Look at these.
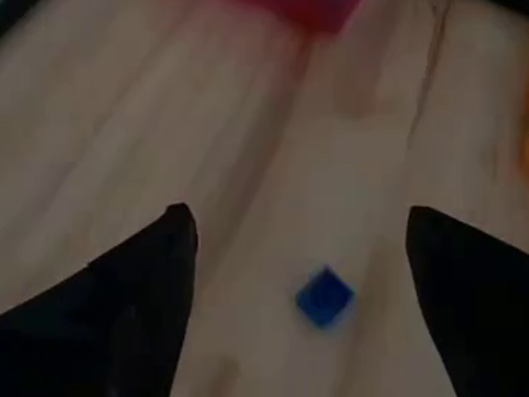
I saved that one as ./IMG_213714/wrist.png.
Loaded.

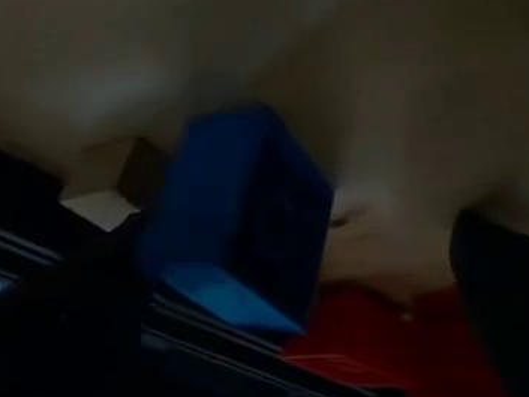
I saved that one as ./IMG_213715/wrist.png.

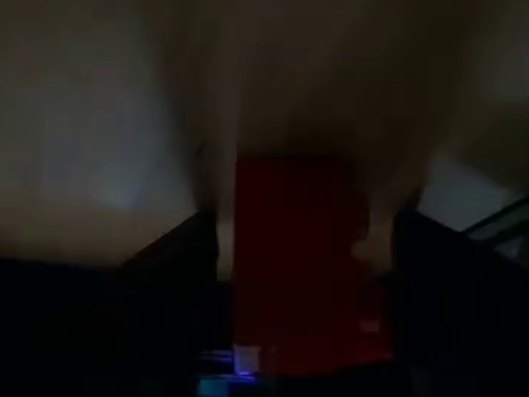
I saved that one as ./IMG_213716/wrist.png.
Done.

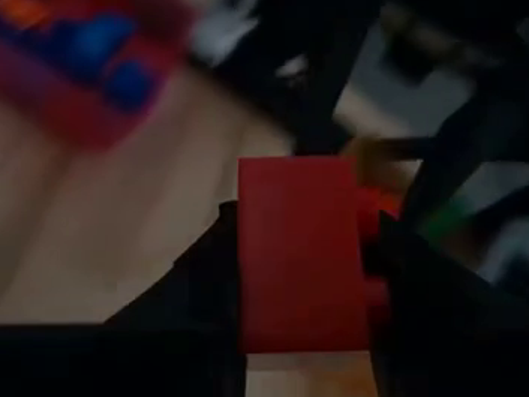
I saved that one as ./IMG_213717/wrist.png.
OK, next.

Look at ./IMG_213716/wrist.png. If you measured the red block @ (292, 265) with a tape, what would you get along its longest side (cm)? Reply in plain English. The longest side of the red block @ (292, 265) is approximately 3.7 centimeters.
